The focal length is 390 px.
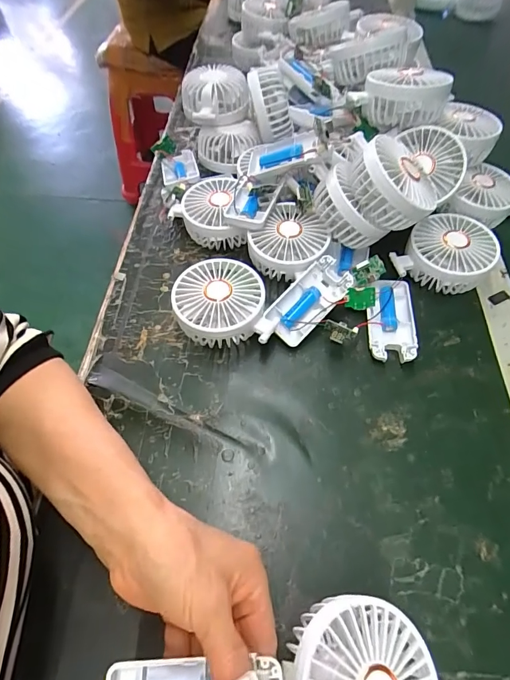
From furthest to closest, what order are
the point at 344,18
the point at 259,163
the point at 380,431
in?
1. the point at 344,18
2. the point at 259,163
3. the point at 380,431

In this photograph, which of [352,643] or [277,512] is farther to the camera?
[277,512]

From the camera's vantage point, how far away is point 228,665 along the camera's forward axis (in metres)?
0.19

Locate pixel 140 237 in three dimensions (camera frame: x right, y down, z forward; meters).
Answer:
(-0.139, -0.124, 0.475)

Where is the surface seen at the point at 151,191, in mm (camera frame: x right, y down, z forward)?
(-138, -197, 523)

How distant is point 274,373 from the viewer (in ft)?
1.21

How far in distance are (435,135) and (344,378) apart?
281mm

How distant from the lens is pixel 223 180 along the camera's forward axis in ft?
1.53

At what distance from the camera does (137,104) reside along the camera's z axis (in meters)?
1.51

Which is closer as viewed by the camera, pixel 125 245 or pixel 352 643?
pixel 352 643

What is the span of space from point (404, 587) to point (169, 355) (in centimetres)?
27.0

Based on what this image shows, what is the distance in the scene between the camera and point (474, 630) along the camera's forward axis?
268mm

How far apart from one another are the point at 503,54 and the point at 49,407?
118.8cm

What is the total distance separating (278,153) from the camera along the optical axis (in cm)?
42.2

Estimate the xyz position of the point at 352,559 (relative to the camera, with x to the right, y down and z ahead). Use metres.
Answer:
(0.071, 0.161, 0.289)

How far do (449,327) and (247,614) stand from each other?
318 millimetres

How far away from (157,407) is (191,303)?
0.328 feet

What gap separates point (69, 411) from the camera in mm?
276

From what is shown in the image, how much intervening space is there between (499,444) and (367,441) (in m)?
0.11

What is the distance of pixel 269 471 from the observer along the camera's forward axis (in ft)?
1.06

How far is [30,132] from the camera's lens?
2.10 m

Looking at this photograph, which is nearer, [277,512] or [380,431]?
[277,512]

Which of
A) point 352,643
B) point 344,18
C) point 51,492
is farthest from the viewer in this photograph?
point 344,18
